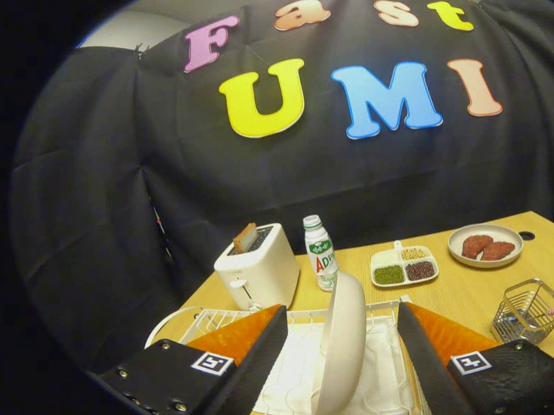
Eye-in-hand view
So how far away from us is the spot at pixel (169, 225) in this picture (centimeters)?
Its depth is about 94.8 centimeters.
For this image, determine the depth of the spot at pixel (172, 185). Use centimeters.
The depth is 88.5 centimeters.
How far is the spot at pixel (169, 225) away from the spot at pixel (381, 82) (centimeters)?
approx 104.2 centimeters
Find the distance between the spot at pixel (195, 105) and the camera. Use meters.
Maybe 0.783 meters.
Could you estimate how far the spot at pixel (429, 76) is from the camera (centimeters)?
Roughly 55.6 centimeters.
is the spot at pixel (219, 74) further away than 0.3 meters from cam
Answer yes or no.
Yes.
